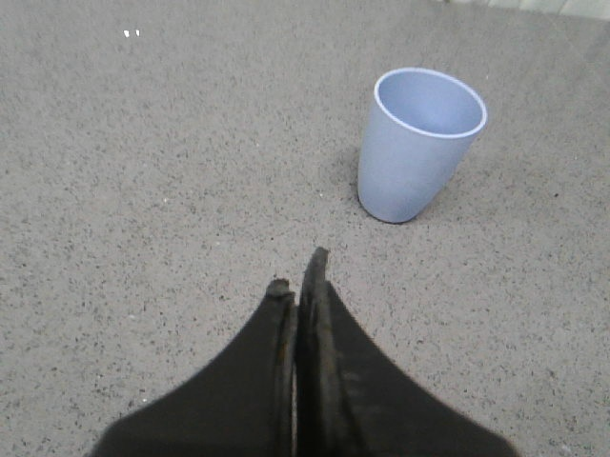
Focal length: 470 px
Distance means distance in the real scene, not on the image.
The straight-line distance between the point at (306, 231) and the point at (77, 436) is 19.8 centimeters.
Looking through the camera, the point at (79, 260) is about 32.4 centimeters away.
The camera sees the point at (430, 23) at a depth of 63.8 centimeters.
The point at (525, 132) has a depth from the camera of 49.7 centimeters.
